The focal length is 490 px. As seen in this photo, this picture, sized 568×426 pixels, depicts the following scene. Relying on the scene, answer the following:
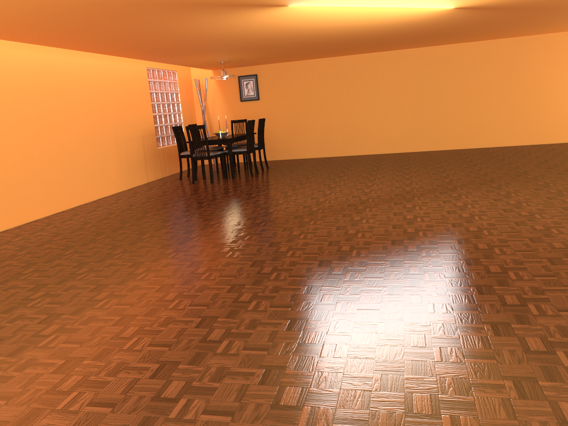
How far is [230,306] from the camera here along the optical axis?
7.94ft

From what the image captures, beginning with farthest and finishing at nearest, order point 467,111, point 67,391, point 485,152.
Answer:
point 467,111, point 485,152, point 67,391

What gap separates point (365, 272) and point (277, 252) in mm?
720

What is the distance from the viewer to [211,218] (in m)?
4.51

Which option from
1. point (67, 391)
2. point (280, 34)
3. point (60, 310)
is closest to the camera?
point (67, 391)

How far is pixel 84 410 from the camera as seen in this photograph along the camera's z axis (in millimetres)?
1643

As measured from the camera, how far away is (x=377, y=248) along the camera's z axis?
3152 millimetres

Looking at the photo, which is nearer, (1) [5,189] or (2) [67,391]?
(2) [67,391]

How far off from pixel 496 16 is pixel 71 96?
4.91 meters

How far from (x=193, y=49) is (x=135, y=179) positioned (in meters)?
2.16

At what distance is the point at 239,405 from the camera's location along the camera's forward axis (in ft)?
5.24

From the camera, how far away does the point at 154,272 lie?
121 inches

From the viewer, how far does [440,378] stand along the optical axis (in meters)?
1.65

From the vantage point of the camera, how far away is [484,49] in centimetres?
792

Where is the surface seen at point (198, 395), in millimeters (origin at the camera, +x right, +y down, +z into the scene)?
(-291, 621, 1673)

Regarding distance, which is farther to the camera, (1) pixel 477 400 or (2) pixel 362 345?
(2) pixel 362 345

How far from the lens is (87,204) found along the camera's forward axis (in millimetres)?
5868

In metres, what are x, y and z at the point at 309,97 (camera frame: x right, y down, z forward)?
(0.46, -2.04, 8.72)

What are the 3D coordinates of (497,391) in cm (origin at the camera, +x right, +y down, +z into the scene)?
(68, 56, 155)

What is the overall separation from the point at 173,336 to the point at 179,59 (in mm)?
5481

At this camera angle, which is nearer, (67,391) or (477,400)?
(477,400)

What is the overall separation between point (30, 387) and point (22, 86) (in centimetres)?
416

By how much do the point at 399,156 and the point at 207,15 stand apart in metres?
4.84
